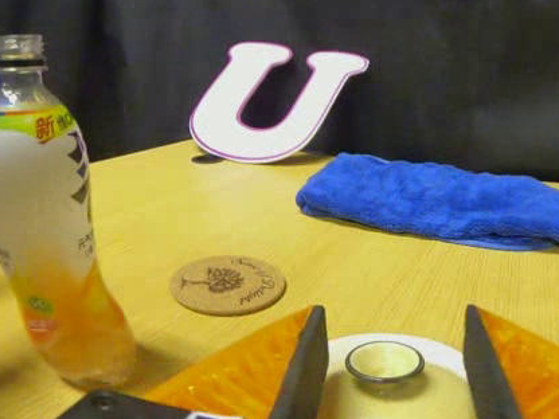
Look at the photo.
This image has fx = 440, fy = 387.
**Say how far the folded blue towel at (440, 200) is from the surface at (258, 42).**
584 millimeters

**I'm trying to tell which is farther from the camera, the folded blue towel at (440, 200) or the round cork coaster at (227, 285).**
the folded blue towel

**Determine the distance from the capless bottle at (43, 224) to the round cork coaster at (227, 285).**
209 millimeters

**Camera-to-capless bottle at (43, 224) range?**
172 millimeters

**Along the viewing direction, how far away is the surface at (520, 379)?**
94 millimeters

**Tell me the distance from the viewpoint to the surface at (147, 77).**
1029 millimeters

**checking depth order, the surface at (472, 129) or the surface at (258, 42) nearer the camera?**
the surface at (472, 129)

